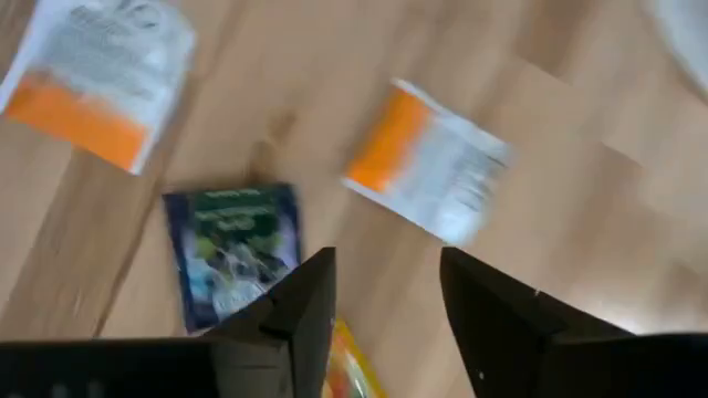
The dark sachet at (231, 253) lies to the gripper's left.
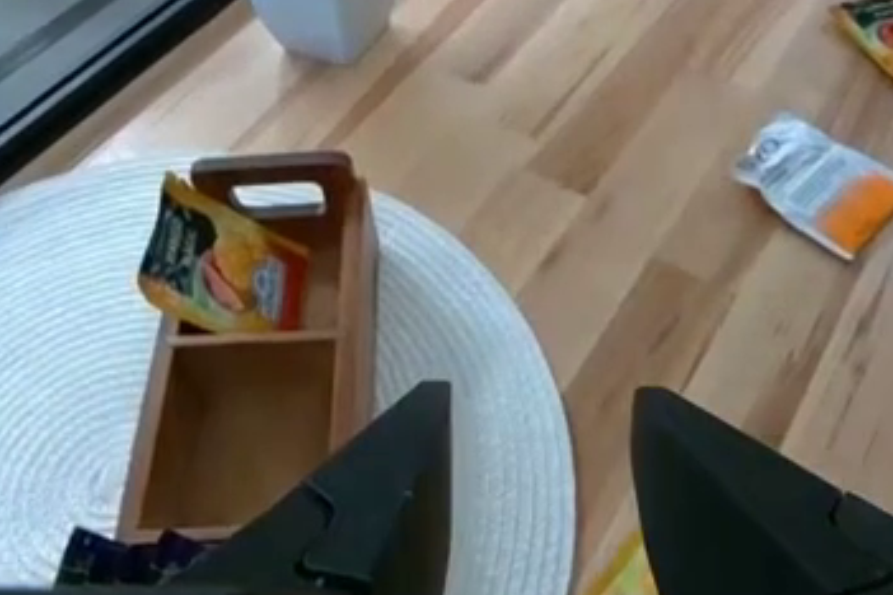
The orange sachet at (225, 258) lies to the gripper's left.
